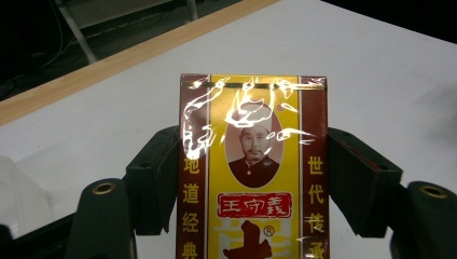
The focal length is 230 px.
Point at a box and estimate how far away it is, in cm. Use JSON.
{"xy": [252, 202], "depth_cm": 7.9}
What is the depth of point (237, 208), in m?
0.079
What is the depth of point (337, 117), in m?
0.261
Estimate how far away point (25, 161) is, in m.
0.248
